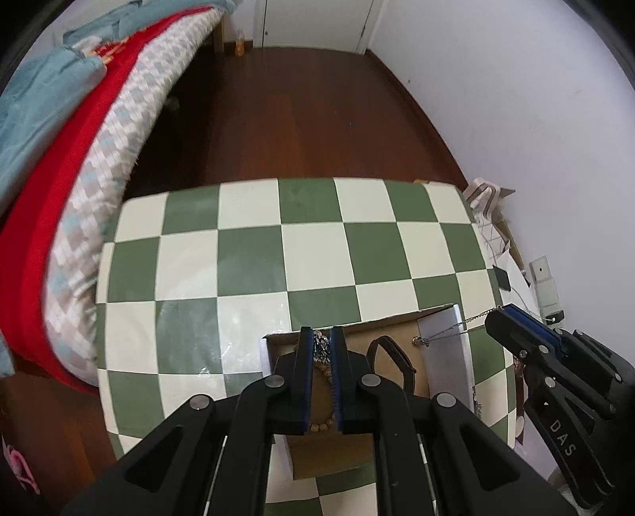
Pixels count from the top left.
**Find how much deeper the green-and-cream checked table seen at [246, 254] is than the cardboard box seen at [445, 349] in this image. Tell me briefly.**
4.3 cm behind.

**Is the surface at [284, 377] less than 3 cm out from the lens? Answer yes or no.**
no

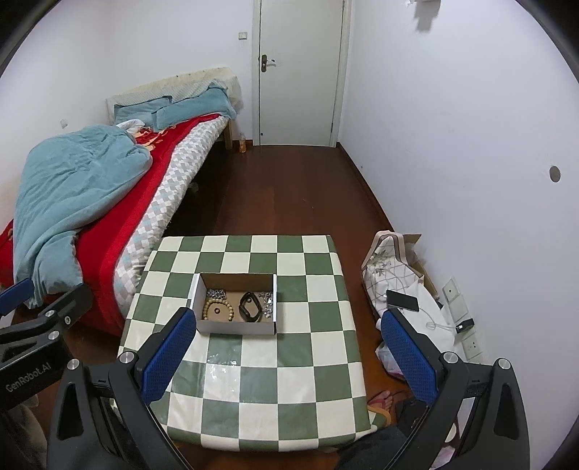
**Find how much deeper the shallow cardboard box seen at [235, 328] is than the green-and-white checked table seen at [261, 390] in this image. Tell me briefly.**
5.6 cm behind.

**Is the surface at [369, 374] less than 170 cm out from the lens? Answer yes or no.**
yes

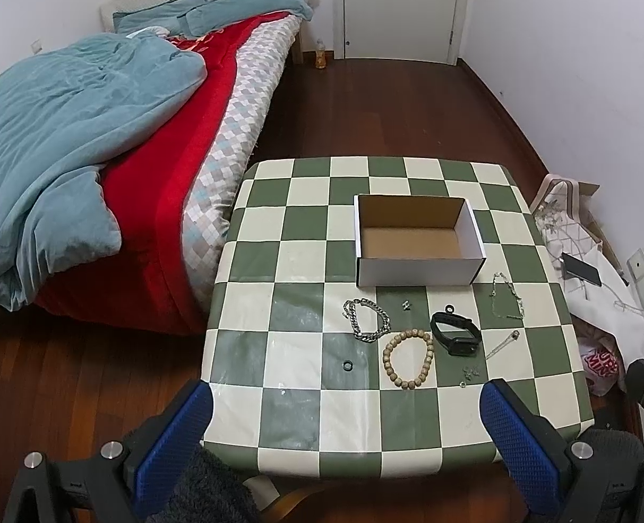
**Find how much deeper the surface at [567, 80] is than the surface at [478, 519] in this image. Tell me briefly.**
33.7 cm behind.

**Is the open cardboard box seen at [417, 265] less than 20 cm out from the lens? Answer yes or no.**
no

